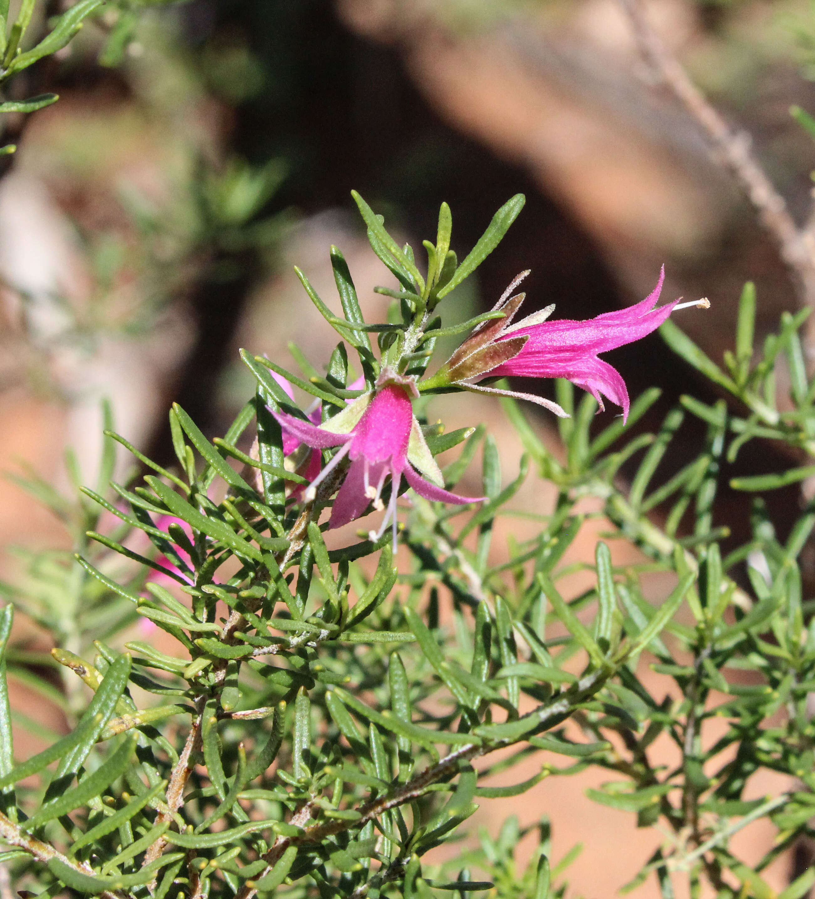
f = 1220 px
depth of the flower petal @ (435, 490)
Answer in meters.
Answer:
0.131 meters
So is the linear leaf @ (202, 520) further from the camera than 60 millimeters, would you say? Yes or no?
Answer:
yes
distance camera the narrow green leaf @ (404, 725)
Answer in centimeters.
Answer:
12.6 centimeters
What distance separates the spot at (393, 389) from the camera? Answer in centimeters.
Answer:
13.3 centimeters
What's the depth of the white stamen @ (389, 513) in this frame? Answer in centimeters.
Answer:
13.4 centimeters
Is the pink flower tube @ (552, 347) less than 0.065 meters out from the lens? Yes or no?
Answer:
no
